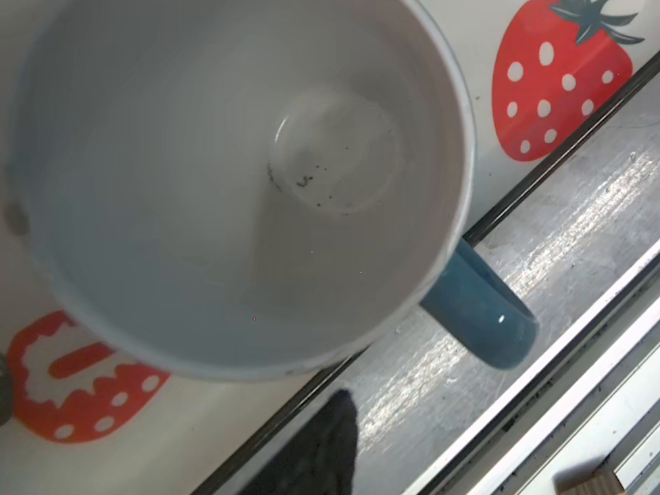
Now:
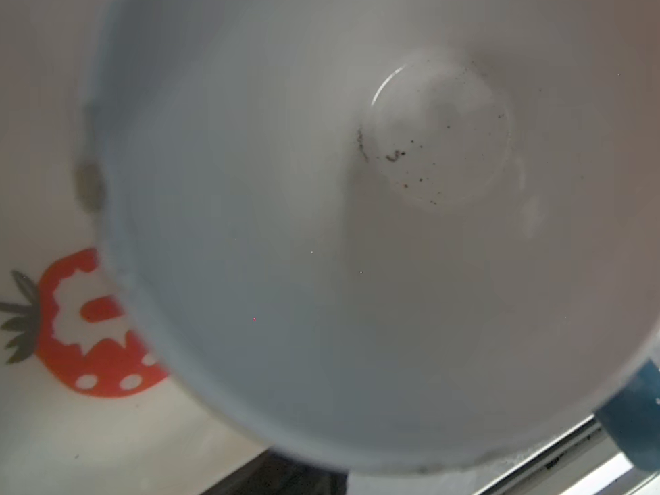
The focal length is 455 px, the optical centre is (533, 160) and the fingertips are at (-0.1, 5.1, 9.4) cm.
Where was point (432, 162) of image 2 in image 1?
[337, 180]
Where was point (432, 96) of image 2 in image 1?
[328, 125]
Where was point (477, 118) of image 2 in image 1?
[370, 136]
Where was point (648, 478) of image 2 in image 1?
[590, 415]
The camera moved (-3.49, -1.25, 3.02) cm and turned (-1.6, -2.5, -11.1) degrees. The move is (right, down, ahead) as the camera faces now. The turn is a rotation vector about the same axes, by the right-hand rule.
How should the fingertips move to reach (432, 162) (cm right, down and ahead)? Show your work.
In image 1: (337, 180)
Lens distortion: small
Corrected for the turn = (337, 180) rotated by (1.6, 2.5, 11.1) degrees = (361, 132)
Disparity in x = 361 - 432 = -71 px
Pixels from centre = 361 - 533 = -172 px
Depth = (focal length × move right - pixels from centre × move ahead) / disparity = (455 × (-3.49) - (-172) × 3.02) / (-71) = (-1587.95 - (-519.44)) / (-71) = -1068.51 / (-71) = 15.0 cm
Right of the camera = (x - centre x) × depth / focal length = (432 - 533) × 15.0 / 455 = -3.3 cm
Down from the camera = (y - centre y) × depth / focal length = (162 - 160) × 15.0 / 455 = 0.1 cm
Offset = (right, down, depth) - fingertips = (-3.3, 0.1, 15.0) - (-0.1, 5.1, 9.4) = (-3.2, -5.0, 5.6) cm
Is that point where the fingertips would close? no
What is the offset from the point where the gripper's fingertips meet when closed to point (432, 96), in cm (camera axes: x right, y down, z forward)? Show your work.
In image 1: (328, 125)
Lens distortion: small
Corrected for the turn = (328, 125) rotated by (1.6, 2.5, 11.1) degrees = (362, 77)
Disparity in x = 362 - 432 = -70 px
Pixels from centre = 362 - 533 = -171 px
Depth = (focal length × move right - pixels from centre × move ahead) / disparity = (455 × (-3.49) - (-171) × 3.02) / (-70) = (-1587.95 - (-516.42)) / (-70) = -1071.53 / (-70) = 15.3 cm
Right of the camera ≈ -3.4 cm
Down from the camera ≈ -2.0 cm
Offset = (right, down, depth) - fingertips = (-3.4, -2.0, 15.3) - (-0.1, 5.1, 9.4) = (-3.3, -7.1, 5.9) cm
Is that point where the fingertips would close? no
